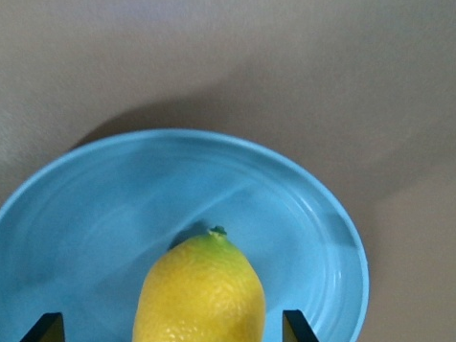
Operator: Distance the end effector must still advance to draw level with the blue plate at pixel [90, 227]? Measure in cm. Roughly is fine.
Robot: 4 cm.
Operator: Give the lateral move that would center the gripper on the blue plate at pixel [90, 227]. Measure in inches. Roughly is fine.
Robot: Left: 2 in.
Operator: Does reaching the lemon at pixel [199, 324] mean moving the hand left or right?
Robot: Right.
